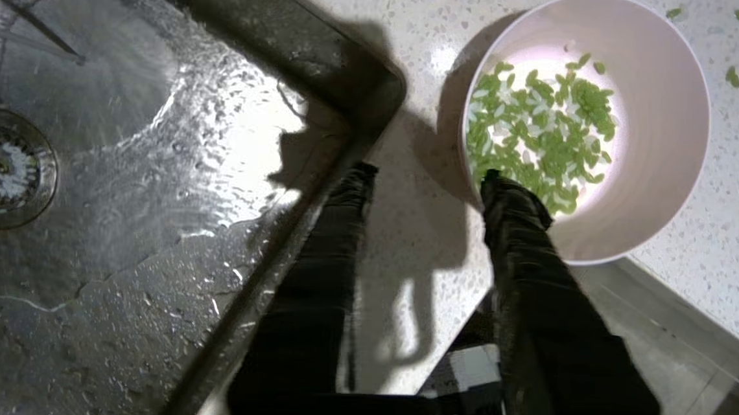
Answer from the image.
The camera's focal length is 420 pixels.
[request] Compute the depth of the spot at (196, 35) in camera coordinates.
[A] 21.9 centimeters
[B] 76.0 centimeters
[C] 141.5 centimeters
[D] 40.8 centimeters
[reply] D
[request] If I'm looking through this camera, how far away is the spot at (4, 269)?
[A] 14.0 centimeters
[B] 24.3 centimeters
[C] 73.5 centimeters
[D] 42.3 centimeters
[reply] D
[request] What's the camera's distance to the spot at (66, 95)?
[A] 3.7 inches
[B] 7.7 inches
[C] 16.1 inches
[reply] C
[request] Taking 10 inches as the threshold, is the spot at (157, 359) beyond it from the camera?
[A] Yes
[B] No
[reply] A
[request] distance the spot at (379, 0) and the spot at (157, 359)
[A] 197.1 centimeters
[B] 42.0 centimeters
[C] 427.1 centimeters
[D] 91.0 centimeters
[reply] B
